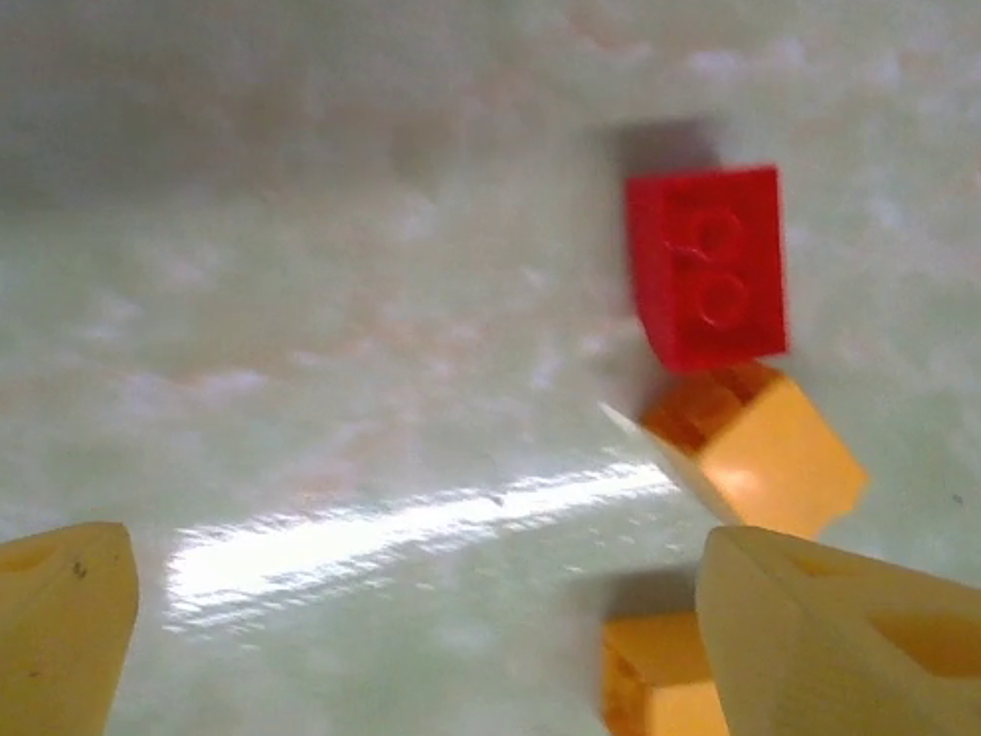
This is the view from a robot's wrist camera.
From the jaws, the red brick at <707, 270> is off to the right as seen in the photo.
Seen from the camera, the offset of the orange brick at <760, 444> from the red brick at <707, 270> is 0.5 inches to the right, 1.7 inches down and 0.1 inches back.
